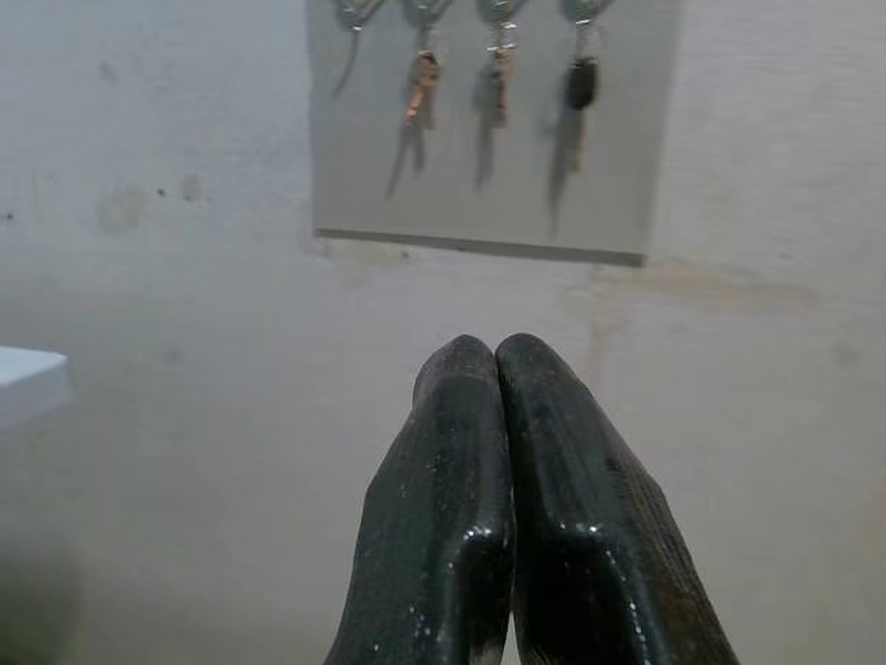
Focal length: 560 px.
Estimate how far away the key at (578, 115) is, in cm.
39.2
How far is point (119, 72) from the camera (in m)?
0.56
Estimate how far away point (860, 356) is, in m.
0.41
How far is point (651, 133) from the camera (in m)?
0.41
